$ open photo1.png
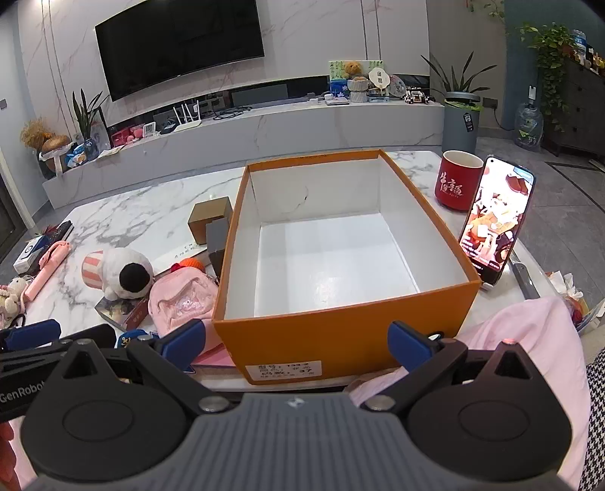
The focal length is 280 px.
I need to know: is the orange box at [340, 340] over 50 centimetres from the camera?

no

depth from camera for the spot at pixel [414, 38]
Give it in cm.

141 centimetres

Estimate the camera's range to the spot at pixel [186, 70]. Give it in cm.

147 centimetres

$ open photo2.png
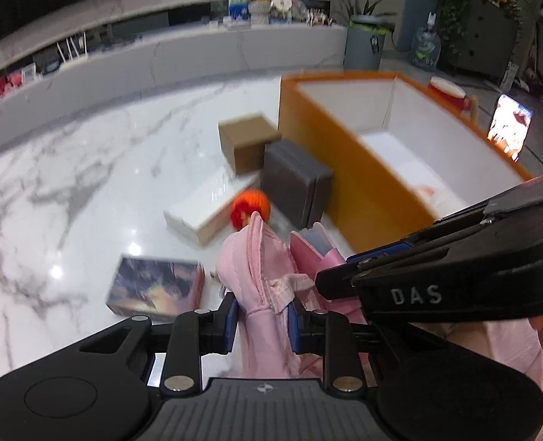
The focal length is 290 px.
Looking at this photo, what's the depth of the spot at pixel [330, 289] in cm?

15 centimetres

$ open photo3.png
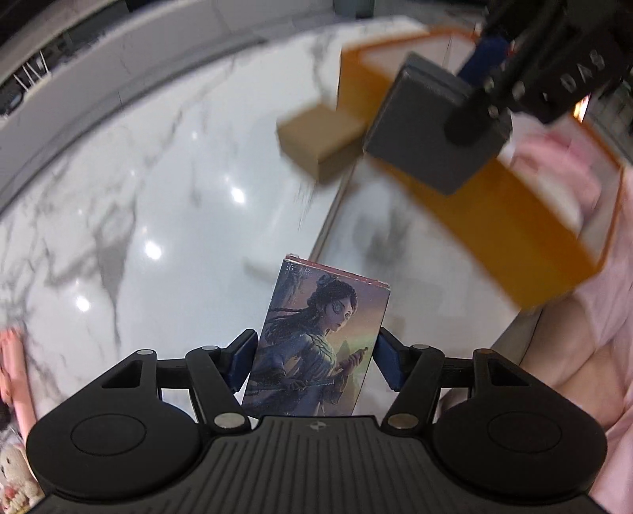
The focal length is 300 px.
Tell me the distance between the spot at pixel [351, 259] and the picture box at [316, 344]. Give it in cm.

16 centimetres

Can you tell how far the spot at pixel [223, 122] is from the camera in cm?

37 centimetres

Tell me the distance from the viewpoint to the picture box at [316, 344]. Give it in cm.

13 centimetres

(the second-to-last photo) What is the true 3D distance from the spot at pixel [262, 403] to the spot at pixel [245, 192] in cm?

25 centimetres

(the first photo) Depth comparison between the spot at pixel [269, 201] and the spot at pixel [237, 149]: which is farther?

the spot at pixel [237, 149]

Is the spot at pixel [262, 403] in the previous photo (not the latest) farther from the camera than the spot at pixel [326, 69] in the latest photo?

no

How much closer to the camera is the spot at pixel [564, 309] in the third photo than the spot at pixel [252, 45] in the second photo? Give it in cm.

126 centimetres

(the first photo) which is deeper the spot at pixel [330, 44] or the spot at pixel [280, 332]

the spot at pixel [330, 44]

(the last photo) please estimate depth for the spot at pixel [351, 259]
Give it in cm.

28 centimetres

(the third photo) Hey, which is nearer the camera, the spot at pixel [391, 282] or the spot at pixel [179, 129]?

the spot at pixel [391, 282]

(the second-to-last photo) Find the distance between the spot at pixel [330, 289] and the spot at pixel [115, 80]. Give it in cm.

172 centimetres

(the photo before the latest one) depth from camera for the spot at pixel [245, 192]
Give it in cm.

30 centimetres

